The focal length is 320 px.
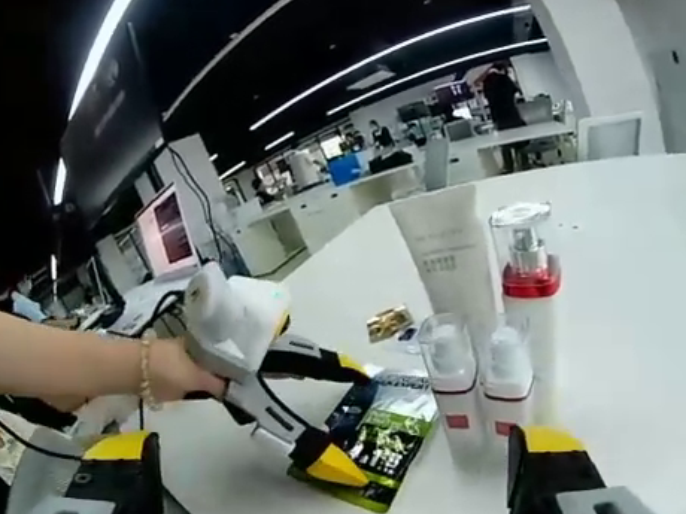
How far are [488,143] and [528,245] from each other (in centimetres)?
249.4

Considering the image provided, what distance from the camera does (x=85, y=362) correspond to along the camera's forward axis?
0.189m

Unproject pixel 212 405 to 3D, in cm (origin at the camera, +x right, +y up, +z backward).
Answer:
(-19.7, -22.0, -40.6)

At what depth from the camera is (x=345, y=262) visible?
2.549 feet

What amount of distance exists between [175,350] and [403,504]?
0.219 m

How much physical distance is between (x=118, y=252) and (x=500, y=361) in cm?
580.6

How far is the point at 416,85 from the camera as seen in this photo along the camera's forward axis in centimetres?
514.4

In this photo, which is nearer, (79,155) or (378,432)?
(378,432)

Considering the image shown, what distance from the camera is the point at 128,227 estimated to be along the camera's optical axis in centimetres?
459.0

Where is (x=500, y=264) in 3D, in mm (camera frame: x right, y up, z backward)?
(100, -2, -184)

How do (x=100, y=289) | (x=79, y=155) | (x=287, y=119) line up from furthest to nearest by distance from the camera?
(x=287, y=119)
(x=100, y=289)
(x=79, y=155)

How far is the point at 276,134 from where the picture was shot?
223.20 inches

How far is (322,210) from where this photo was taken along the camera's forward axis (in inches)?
119.69

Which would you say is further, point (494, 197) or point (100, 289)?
point (100, 289)

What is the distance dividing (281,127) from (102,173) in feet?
17.960

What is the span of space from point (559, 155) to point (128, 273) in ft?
21.072

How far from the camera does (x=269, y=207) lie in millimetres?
3934

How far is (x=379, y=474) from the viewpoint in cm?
21.2

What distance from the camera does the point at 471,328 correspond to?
209mm

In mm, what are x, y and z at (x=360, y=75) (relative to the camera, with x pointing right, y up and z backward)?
(325, 3293, -5004)

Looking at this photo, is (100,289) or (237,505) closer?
(237,505)

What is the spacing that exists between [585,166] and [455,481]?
1041mm

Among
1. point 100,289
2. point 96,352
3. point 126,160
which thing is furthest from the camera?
point 100,289
